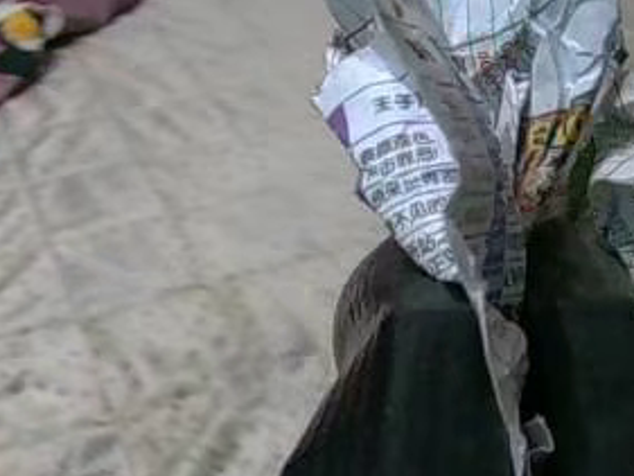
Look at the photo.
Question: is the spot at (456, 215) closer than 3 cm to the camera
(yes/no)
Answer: No.

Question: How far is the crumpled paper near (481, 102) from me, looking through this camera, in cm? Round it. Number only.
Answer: 9

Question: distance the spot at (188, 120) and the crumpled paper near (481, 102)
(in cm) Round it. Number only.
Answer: 82

